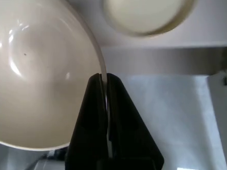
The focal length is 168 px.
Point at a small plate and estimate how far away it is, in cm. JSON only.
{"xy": [146, 8], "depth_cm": 30.3}
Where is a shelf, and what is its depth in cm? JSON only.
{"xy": [215, 32], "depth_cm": 26.7}
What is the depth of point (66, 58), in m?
0.163
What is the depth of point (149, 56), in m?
0.559
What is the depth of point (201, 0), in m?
0.278
